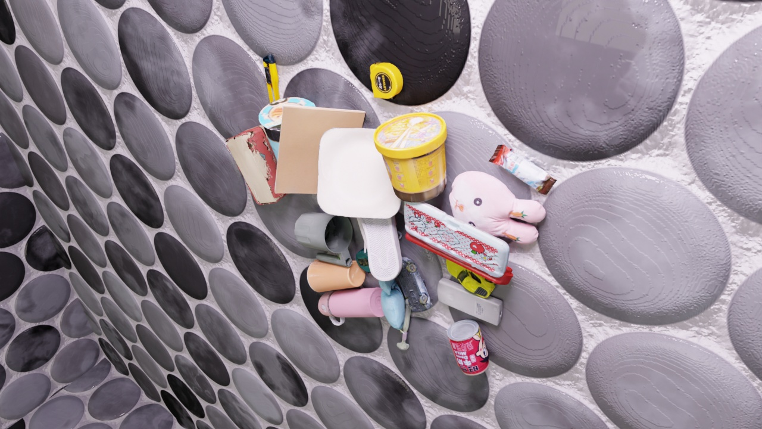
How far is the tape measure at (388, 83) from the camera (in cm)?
91.0
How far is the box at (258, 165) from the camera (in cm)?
122.2
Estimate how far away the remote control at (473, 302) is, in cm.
106.3
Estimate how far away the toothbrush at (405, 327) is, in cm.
122.2
